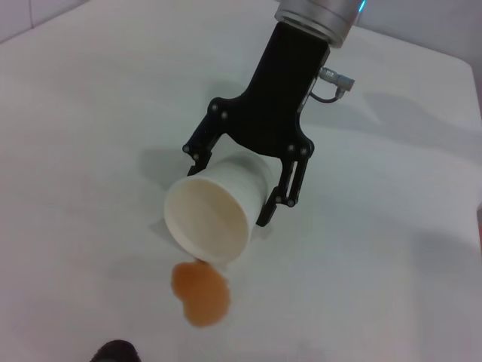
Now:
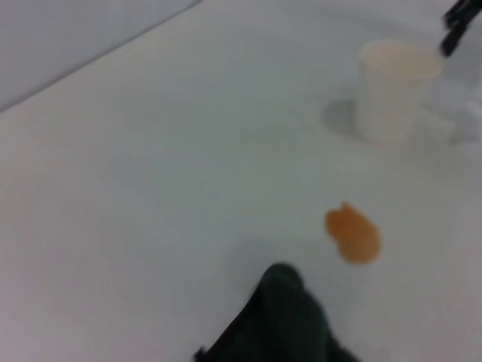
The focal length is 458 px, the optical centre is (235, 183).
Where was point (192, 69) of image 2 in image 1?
[25, 104]
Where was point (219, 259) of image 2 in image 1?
[44, 343]
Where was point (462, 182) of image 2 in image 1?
[310, 223]
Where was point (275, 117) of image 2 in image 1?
[122, 160]
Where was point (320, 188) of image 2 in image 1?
[169, 240]
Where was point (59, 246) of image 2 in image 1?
out of view
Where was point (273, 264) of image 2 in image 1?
[111, 340]
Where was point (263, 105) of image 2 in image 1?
[109, 146]
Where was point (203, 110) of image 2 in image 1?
[36, 154]
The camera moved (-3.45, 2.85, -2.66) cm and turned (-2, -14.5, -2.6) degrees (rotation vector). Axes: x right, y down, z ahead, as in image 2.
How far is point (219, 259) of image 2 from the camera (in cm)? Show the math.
In image 1: (44, 343)
Lens distortion: small
Without the rotation = (44, 343) rotated by (2, 14.5, 2.6) degrees = (165, 309)
Shift in x = 165 - 219 = -54 px
Pixels from centre = 165 - 235 = -70 px
Depth = (focal length × move right - pixels from centre × move ahead) / shift = (458 × (-3.45) - (-70) × (-2.66)) / (-54) = (-1580.1 - 186.2) / (-54) = -1766.3 / (-54) = 32.7 cm
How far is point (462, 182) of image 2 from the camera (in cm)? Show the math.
In image 1: (310, 223)
Lens distortion: small
Without the rotation = (310, 223) rotated by (2, 14.5, 2.6) degrees = (435, 216)
Shift in y = 216 - 182 = 34 px
Pixels from centre = 216 - 183 = 33 px
Depth = (focal length × move down - pixels from centre × move ahead) / shift = (458 × 2.85 - 33 × (-2.66)) / 34 = (1305.3 - (-87.78)) / 34 = 1393.08 / 34 = 41.0 cm
